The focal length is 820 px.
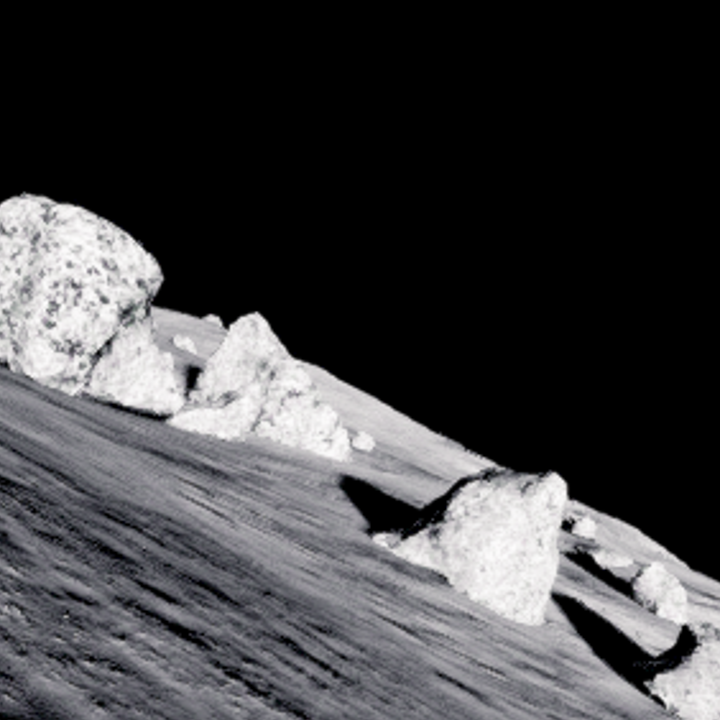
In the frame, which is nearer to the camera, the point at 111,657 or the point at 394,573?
the point at 111,657

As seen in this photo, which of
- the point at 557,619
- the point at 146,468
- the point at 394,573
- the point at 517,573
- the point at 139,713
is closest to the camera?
the point at 139,713

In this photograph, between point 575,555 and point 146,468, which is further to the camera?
point 575,555

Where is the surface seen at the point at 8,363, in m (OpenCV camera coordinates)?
(-14.91, 0.16, 32.87)

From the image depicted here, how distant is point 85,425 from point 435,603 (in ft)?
37.6

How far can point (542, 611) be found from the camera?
26.7 meters

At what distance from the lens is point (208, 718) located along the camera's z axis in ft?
20.7

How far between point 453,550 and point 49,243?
64.1 ft

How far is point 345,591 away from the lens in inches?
717

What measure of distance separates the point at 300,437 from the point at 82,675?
43.6 metres

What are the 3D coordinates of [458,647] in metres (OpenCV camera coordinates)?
(2.13, 6.52, 18.38)

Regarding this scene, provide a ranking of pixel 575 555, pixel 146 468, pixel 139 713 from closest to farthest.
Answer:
pixel 139 713 < pixel 146 468 < pixel 575 555

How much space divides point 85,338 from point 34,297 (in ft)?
8.49

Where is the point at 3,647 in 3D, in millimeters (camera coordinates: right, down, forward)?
(-2560, 2075, 5337)

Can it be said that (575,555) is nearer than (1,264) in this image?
No

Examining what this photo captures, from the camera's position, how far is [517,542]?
26.4 meters

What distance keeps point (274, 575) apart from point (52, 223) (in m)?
22.7

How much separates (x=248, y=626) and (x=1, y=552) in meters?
3.93

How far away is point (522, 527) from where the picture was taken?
2642cm

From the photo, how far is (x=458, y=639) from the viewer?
19262 mm

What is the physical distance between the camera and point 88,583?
8.11m

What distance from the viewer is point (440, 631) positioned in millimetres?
19081

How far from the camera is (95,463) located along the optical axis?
56.5 feet
